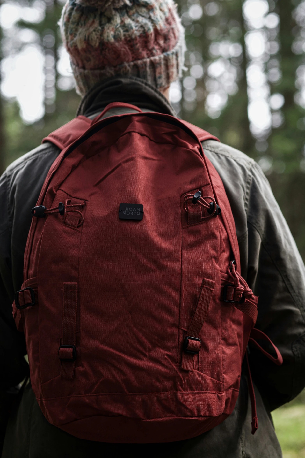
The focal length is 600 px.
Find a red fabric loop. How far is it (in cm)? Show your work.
Pixel: (265, 337)
Edges: (251, 330), (281, 363)
Apparent span = √((281 - 251)² + (363 - 330)²) = 45 px
Physical span ≈ 6.8 cm
Depth = focal length · physical span / apparent span = 600 · 6.8 / 45 = 90.7 cm
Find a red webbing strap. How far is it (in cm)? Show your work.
Pixel: (68, 329)
Edges: (66, 377), (71, 283)
Apparent span = √((71 - 66)² + (377 - 283)²) = 94 px
Physical span ≈ 12.6 cm
Depth = focal length · physical span / apparent span = 600 · 12.6 / 94 = 80.4 cm
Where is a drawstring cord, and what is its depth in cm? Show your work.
Pixel: (239, 283)
Edges: (229, 265), (248, 298)
Apparent span = √((248 - 229)² + (298 - 265)²) = 38 px
Physical span ≈ 5.3 cm
Depth = focal length · physical span / apparent span = 600 · 5.3 / 38 = 83.7 cm
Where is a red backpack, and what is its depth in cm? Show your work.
Pixel: (134, 284)
Edges: (122, 103), (143, 440)
Apparent span = √((143 - 122)² + (440 - 103)²) = 338 px
Physical span ≈ 45.5 cm
Depth = focal length · physical span / apparent span = 600 · 45.5 / 338 = 80.8 cm
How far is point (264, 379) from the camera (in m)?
0.946
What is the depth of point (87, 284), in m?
0.804
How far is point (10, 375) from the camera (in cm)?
95.3
